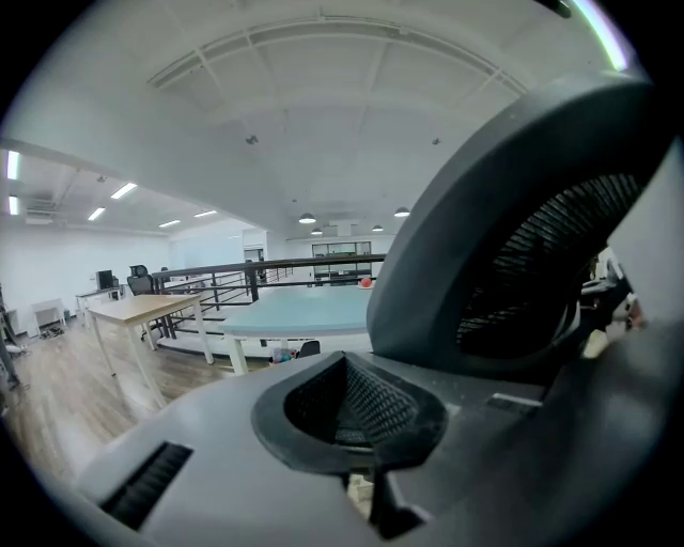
How far does the surface at (288, 167) lie from the point of view of this shot?
Options: 2.40 m | 3.89 m
Answer: 3.89 m
Please tell me the depth of the surface at (450, 140) as seen from the camera.
Options: 0.97 m | 1.95 m | 2.77 m | 1.38 m
Answer: 2.77 m
Verify: the surface at (295, 163) has smaller depth from the camera than the surface at (192, 254).
Options: Yes | No
Answer: Yes
How far into the scene is the surface at (330, 297), counting from the camera?
Options: 2.62 m | 1.10 m | 1.69 m | 4.04 m
Answer: 1.10 m
Which one's nearer, the surface at (325, 180) or the surface at (219, 248)?
Options: the surface at (325, 180) | the surface at (219, 248)
Answer: the surface at (325, 180)
